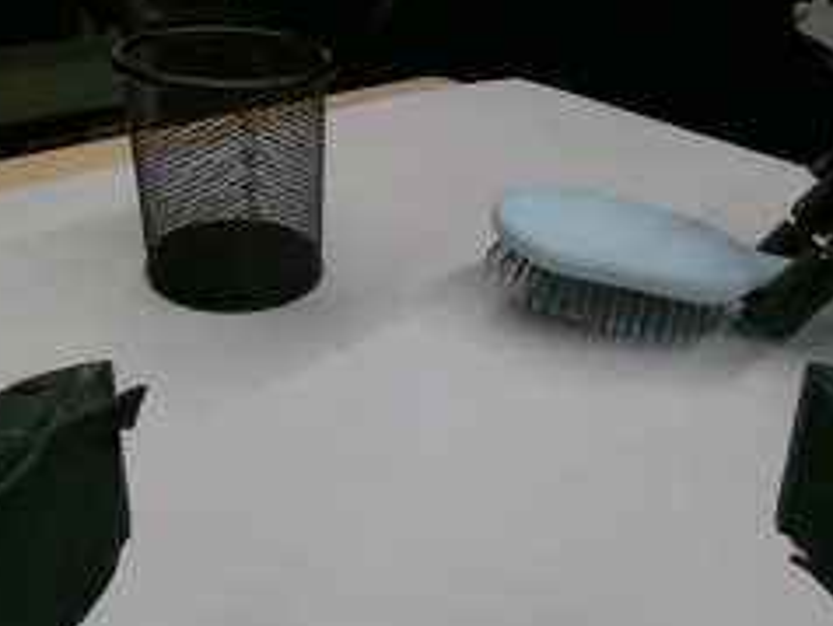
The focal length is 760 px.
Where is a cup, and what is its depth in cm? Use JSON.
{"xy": [225, 166], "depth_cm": 29.6}
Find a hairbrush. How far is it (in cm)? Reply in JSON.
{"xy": [621, 253], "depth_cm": 32.1}
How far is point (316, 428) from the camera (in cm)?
27.6
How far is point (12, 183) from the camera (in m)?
0.469
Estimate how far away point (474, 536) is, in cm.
24.1
